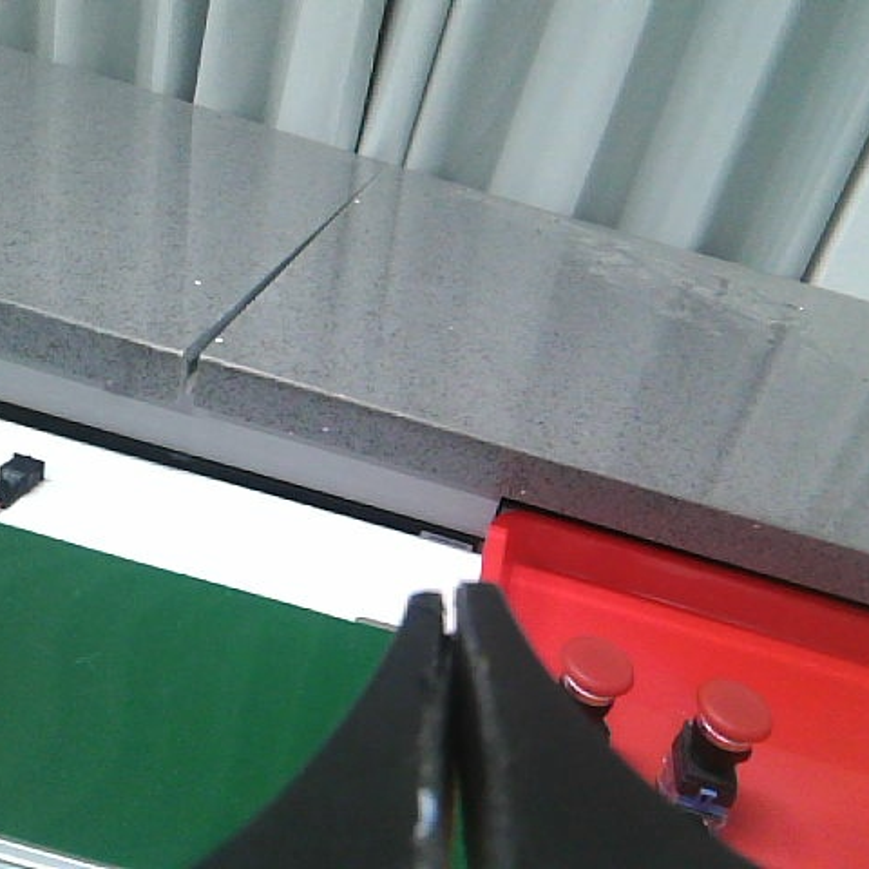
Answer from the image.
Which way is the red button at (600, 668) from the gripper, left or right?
Right, judging by the image.
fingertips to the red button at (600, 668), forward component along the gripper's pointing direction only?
Something like 28.1 cm.
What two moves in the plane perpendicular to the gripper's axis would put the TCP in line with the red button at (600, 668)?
It's 7.2 cm right and 20.8 cm down in the gripper's frame.
